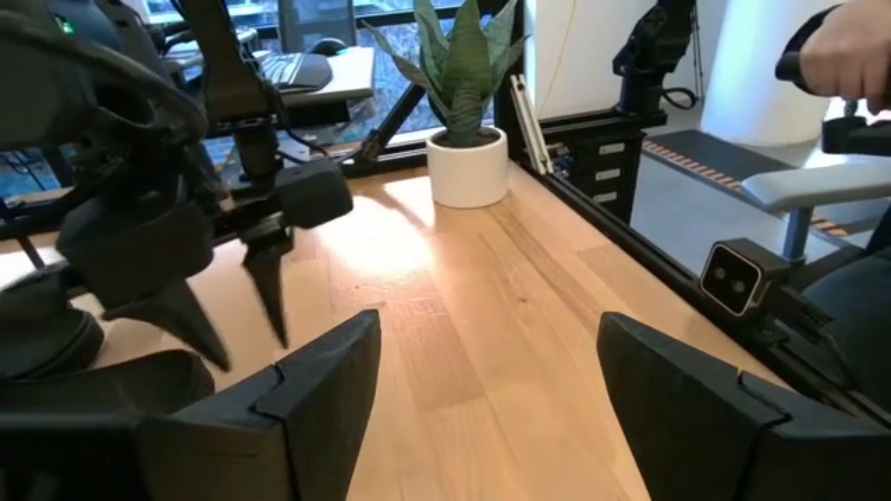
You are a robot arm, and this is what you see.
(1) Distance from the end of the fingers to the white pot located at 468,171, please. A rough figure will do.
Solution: 43cm in a straight line.
